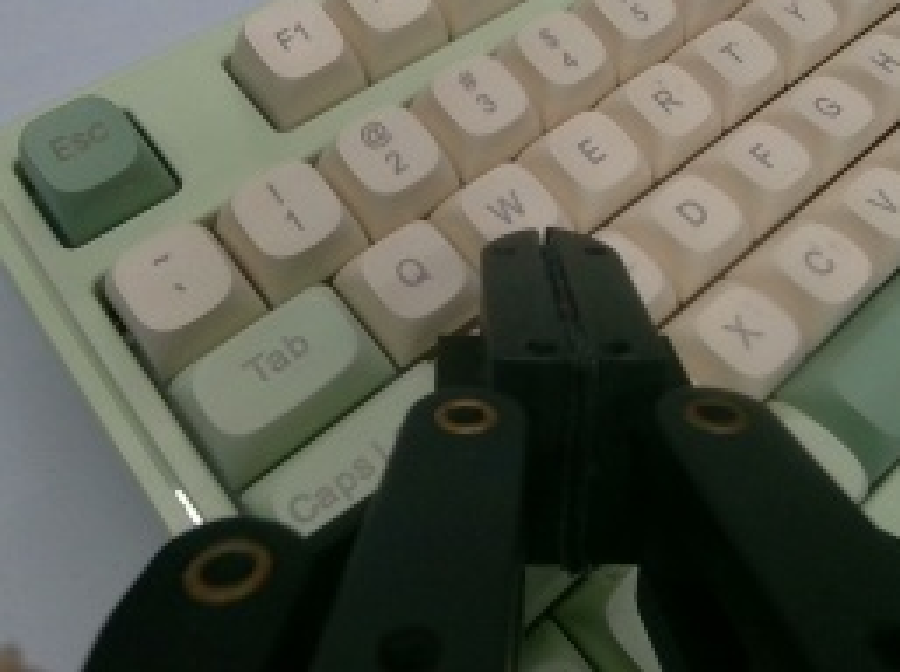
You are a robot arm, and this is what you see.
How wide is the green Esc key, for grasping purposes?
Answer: 0.7 inches
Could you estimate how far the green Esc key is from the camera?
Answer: 4.4 inches
